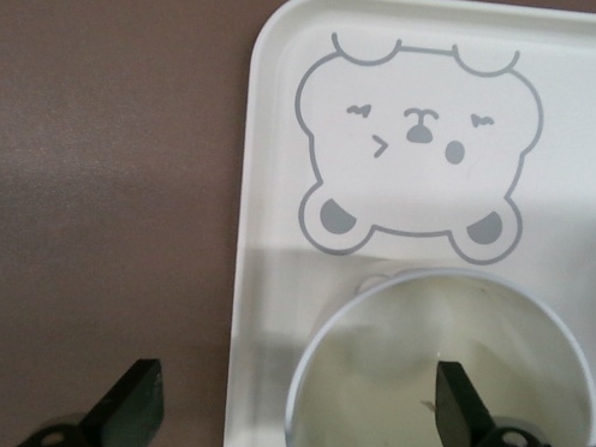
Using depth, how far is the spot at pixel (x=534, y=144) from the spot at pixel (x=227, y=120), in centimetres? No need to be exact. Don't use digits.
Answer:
thirteen centimetres
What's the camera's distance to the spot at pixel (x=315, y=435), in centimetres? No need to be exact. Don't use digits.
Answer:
seventeen centimetres
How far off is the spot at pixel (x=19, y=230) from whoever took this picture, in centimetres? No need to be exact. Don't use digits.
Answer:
twenty centimetres
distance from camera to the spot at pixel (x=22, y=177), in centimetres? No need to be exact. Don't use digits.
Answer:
twenty centimetres
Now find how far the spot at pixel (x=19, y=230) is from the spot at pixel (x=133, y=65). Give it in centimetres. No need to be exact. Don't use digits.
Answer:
eight centimetres
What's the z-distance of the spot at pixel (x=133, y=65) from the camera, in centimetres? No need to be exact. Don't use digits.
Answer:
nineteen centimetres
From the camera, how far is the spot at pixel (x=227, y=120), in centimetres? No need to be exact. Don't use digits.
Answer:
nineteen centimetres
